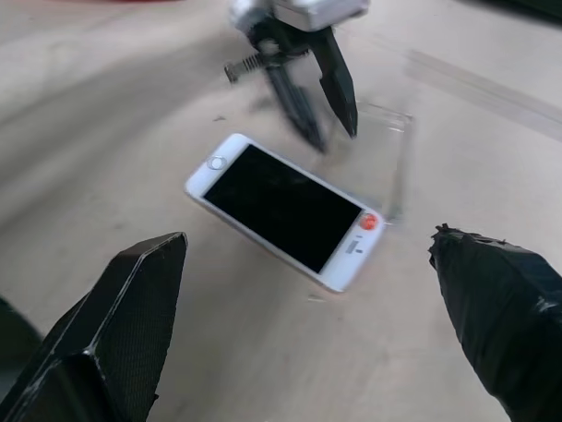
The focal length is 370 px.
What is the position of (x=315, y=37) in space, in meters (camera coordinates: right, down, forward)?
(0.023, -0.118, 0.249)

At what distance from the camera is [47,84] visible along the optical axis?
0.933 ft

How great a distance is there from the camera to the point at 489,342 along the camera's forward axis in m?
0.076

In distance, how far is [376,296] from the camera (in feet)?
0.672

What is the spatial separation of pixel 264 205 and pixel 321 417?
4.88 inches

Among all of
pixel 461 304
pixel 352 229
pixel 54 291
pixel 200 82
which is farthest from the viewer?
pixel 200 82

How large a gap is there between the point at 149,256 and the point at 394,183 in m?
0.215

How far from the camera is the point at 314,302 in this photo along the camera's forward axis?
0.652 feet

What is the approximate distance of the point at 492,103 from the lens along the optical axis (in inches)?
12.92

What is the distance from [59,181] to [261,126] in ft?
0.478

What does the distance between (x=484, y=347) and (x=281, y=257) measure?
143 millimetres

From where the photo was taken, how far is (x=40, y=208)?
0.701 ft

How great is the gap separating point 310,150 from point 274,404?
17.3 centimetres

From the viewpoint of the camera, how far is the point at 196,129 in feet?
0.900

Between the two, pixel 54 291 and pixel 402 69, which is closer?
pixel 54 291

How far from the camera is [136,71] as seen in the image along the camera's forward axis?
30.9cm

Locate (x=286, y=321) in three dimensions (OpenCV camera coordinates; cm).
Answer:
(0.3, 5.8, 19.0)

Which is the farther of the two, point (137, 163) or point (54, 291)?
point (137, 163)

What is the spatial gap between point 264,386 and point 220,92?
231 mm

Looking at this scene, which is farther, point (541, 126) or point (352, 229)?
point (541, 126)

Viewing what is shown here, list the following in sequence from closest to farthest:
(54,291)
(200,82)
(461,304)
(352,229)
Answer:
(461,304) < (54,291) < (352,229) < (200,82)

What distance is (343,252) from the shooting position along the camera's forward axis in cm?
21.9

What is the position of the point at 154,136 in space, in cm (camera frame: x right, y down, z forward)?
(-9.3, -5.5, 26.5)
